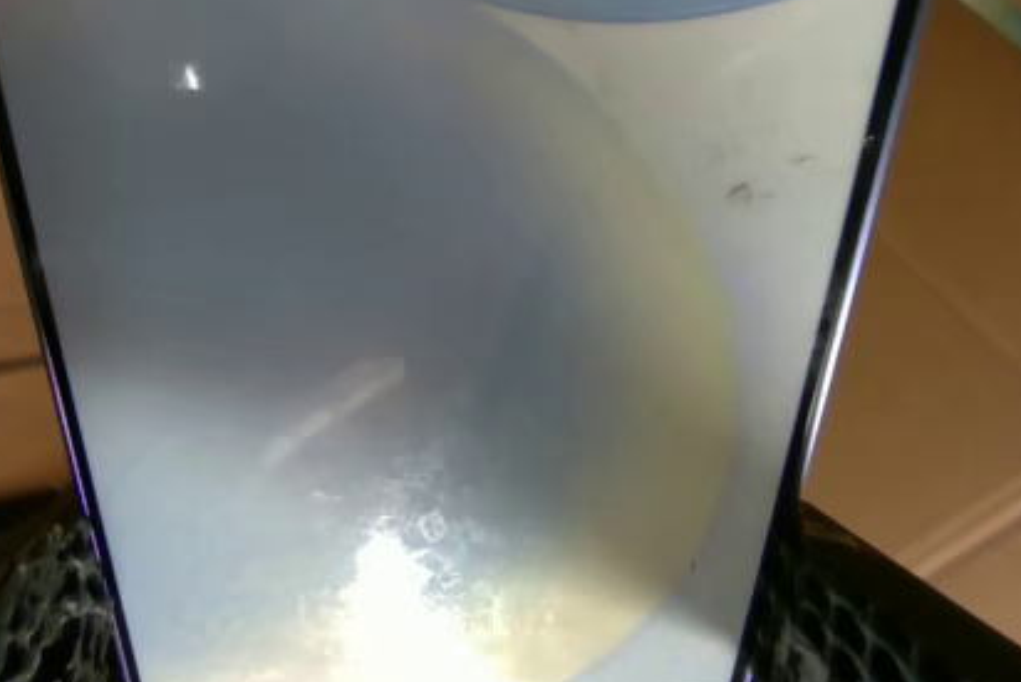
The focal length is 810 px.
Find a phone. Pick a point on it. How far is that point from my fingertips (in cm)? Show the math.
Where the fingertips would meet: at (437, 534), depth ~ 9.5 cm
Phone: at (439, 63), depth ~ 6.7 cm
Forward = object depth - fingertip depth = 6.7 - 9.5 = -2.8 cm
Right of the fingertips ~ 0.0 cm
Down from the fingertips ~ -4.9 cm
Total distance = sqrt(forward**2 + right**2 + down**2) = sqrt((-2.8)**2 + 0.0**2 + (-4.9)**2) = 5.6 cm
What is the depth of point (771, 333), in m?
0.075
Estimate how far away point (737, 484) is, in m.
0.082
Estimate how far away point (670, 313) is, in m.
0.075
